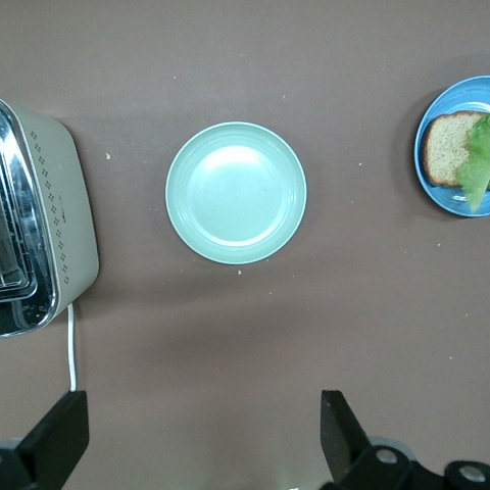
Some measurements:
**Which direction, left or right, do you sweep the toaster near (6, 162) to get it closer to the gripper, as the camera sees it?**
Right

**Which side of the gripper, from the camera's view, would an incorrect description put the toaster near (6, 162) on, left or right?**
Right

